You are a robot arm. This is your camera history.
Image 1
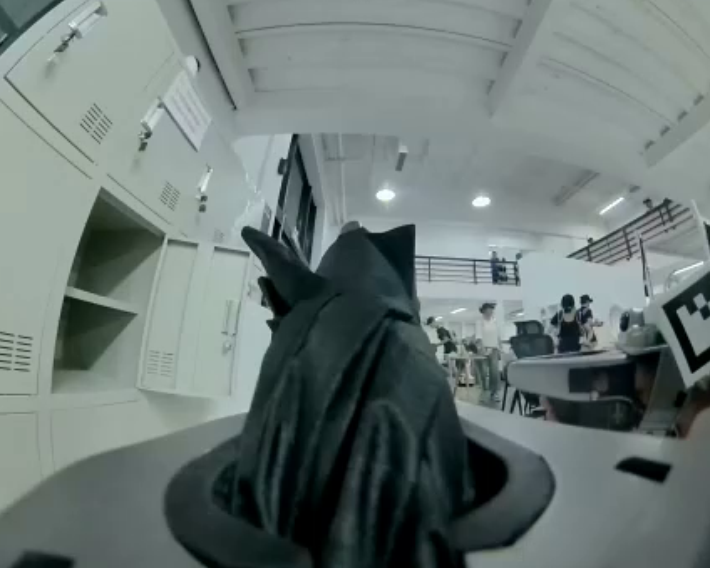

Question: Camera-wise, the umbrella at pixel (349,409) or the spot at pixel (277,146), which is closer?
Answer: The umbrella at pixel (349,409).

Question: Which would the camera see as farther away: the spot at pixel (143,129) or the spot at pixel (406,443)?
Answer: The spot at pixel (143,129).

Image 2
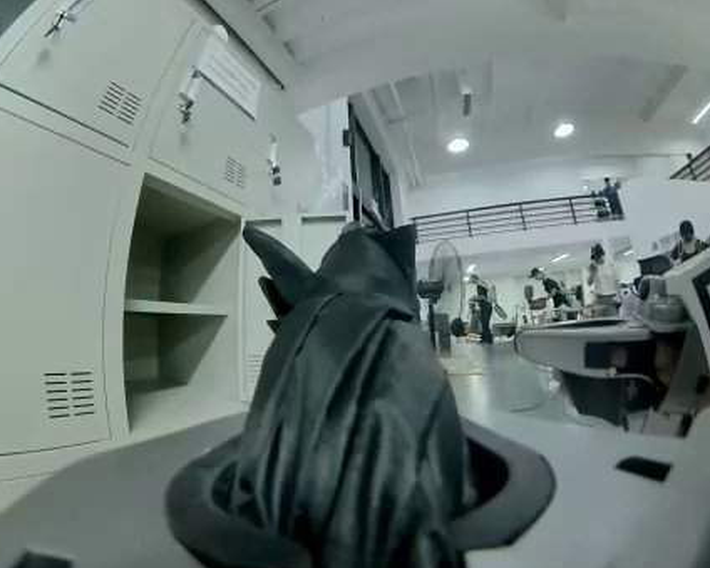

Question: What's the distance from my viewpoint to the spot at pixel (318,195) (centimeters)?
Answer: 96.4cm.

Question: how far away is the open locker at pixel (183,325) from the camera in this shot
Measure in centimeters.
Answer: 61.4cm.

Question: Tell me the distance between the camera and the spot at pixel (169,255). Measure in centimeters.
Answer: 68.4cm.

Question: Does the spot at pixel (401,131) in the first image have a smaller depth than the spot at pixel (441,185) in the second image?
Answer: Yep.

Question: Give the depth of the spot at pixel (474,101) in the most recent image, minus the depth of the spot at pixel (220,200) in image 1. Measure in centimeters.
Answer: 291.1cm.

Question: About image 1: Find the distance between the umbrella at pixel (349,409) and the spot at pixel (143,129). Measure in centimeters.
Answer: 75.6cm.

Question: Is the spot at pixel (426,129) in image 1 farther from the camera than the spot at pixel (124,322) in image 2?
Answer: Yep.

